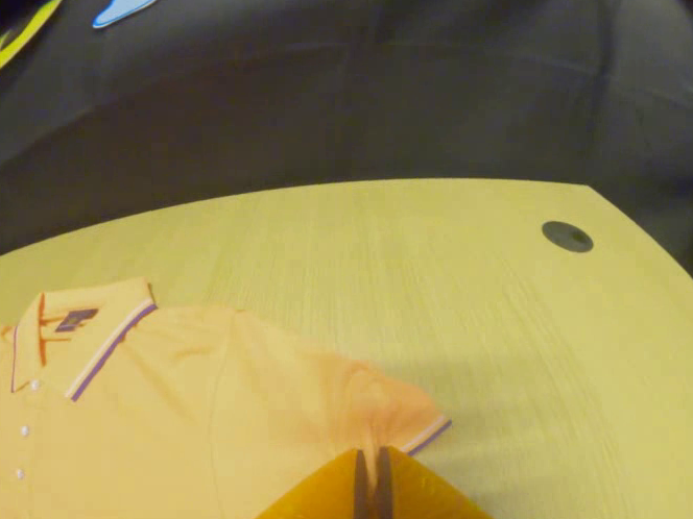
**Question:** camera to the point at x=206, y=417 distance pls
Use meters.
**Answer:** 0.152 meters

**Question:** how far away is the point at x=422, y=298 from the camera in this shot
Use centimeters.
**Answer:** 20.5 centimeters

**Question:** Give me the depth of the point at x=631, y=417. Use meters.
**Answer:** 0.110 meters

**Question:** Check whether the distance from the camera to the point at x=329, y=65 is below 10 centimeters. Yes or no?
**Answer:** no

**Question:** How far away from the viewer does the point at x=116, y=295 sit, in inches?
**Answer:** 9.3 inches

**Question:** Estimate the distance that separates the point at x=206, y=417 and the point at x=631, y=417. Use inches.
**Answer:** 9.4 inches

